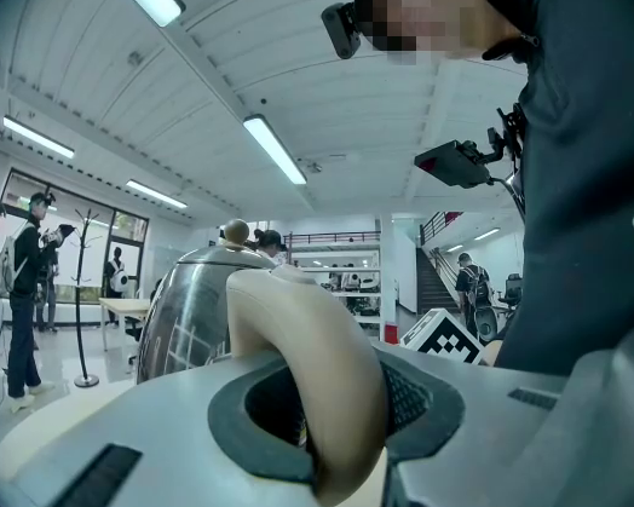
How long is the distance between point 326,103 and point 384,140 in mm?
904

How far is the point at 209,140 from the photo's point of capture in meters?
2.08

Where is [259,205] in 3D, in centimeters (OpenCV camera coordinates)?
(-139.8, -117.1, 430.5)

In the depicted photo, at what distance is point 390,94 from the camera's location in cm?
137.6

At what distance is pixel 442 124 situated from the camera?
1.39 meters

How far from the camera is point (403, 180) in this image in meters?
2.94

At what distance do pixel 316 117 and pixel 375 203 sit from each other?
230.2 cm

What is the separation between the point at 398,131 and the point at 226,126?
6.754ft

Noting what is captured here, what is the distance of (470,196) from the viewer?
3.11m

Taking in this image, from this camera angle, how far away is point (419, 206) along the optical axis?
3.45 metres

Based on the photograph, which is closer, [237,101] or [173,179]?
[237,101]

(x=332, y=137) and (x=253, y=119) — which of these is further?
(x=332, y=137)

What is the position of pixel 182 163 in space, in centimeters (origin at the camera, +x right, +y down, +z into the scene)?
(-223.1, -146.5, 250.8)

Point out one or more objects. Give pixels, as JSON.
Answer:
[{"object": "handle", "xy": [307, 367]}]

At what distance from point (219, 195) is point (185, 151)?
4.976 ft

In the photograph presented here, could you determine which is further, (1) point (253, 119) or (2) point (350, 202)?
(2) point (350, 202)

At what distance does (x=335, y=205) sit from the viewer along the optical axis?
12.885 feet

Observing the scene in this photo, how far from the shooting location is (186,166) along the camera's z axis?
259.3 centimetres
